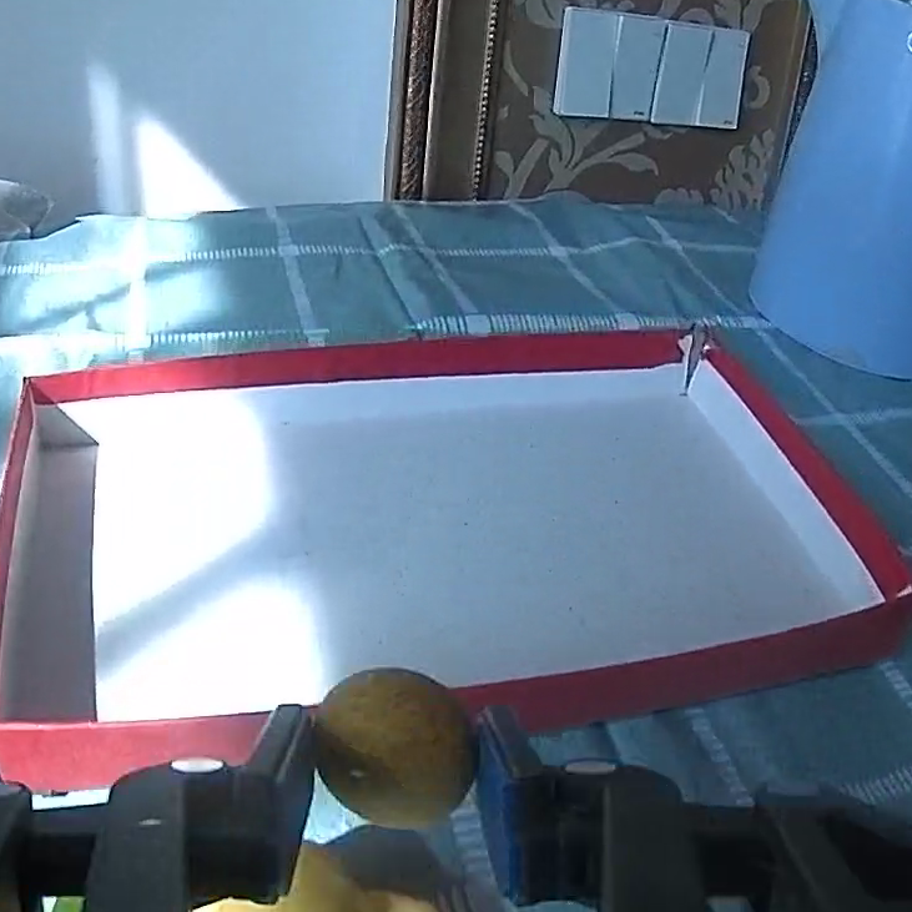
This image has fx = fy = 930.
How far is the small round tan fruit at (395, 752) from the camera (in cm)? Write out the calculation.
True span ≈ 2.6 cm
Endpoints: (395, 669), (395, 827)
Apparent span = 827 − 669 = 158 px
Depth = focal length × true span / apparent span = 930 × 2.6 / 158 = 15.3 cm
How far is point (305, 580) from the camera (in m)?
0.32
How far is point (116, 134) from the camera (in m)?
0.69
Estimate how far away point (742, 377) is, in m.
0.40
